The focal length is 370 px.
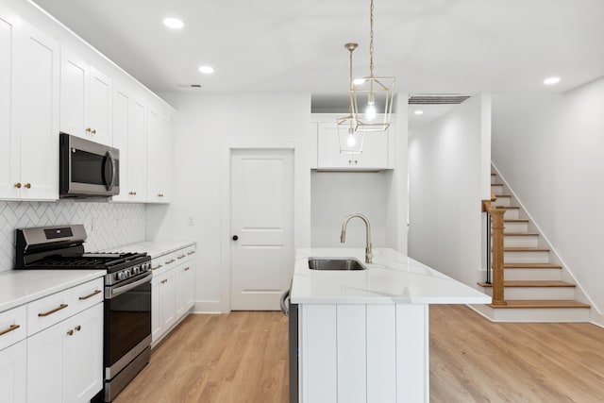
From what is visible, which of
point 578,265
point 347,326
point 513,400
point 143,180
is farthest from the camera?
point 578,265

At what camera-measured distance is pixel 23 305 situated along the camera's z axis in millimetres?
1723

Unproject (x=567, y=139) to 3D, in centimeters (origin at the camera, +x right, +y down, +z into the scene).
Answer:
(323, -76, 454)

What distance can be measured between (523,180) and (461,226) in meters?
1.40

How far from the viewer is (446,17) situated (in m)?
2.69

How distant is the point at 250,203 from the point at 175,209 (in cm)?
90

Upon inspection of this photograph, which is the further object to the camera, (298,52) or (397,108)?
(397,108)

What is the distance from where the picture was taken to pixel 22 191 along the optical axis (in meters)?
2.08

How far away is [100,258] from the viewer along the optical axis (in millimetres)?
2748

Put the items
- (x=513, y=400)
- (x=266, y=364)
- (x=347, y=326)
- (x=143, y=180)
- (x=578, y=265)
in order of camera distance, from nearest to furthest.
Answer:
1. (x=347, y=326)
2. (x=513, y=400)
3. (x=266, y=364)
4. (x=143, y=180)
5. (x=578, y=265)

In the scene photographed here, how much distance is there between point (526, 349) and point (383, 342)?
237cm

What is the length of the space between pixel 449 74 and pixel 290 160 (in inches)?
79.4

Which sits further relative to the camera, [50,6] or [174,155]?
[174,155]

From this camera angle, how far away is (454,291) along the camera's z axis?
184 cm

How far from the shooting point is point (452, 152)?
541 centimetres

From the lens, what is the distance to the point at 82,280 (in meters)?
2.16

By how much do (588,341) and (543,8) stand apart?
308cm

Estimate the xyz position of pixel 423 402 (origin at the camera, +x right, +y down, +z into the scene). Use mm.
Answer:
(582, 964, 1788)

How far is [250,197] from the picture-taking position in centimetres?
461

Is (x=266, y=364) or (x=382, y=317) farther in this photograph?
(x=266, y=364)

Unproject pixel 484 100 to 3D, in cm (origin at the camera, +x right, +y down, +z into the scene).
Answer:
(220, -122, 450)

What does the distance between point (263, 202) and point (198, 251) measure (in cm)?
98

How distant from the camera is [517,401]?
8.08 feet
